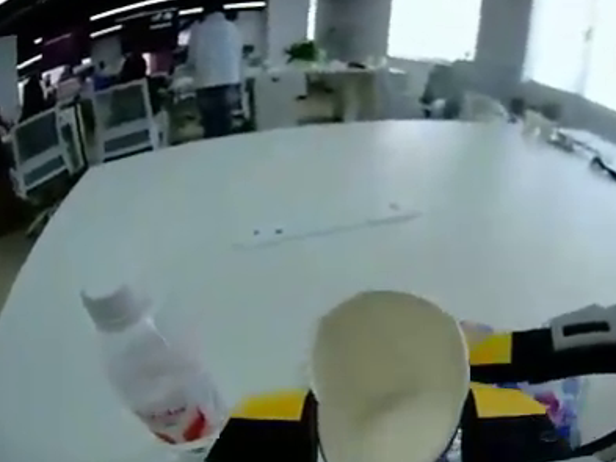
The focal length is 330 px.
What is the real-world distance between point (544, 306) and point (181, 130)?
10.683ft

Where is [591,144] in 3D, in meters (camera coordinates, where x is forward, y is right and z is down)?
(1.051, 1.234, -0.421)

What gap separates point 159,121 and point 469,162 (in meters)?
2.300

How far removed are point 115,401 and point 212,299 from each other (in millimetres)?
166

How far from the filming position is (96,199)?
2.128 ft

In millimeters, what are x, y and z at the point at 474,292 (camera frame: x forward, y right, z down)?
(356, 196, 73)

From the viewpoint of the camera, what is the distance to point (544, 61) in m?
1.847

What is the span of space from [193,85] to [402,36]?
2.658 m

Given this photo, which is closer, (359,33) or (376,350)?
(376,350)

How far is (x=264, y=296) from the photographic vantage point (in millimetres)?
377

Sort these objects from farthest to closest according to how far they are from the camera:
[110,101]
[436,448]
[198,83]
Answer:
[198,83], [110,101], [436,448]

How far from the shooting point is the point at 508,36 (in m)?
2.068

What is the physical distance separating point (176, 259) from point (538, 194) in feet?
2.296

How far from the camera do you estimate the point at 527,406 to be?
2.84 inches

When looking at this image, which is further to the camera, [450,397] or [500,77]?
[500,77]

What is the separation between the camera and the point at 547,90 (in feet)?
6.159

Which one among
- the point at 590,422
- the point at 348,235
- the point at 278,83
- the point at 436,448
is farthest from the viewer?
the point at 278,83

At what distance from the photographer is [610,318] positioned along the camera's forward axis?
0.113m

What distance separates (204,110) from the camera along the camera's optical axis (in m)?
2.518

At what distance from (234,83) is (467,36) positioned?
87.37 inches

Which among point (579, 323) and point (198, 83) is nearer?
point (579, 323)

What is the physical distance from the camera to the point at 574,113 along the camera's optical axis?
172.0 cm

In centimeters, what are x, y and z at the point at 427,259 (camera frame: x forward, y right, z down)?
(41.9, 15.7, 3.7)
